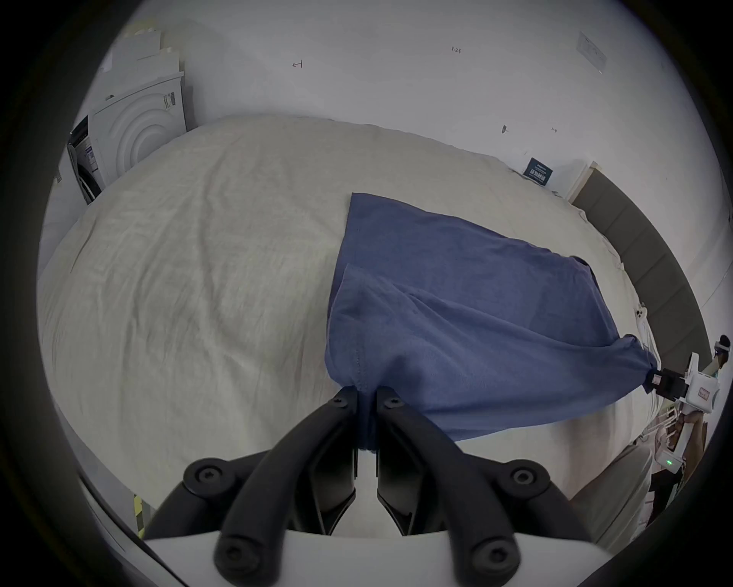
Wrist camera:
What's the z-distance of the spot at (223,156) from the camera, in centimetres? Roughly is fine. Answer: 37 centimetres
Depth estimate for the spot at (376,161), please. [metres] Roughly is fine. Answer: 0.43 metres
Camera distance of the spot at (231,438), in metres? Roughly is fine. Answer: 0.13 metres
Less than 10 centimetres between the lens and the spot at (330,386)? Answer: No
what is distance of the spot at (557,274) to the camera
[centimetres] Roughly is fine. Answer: 29 centimetres
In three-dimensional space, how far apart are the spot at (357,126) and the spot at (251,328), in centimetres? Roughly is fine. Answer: 82 centimetres
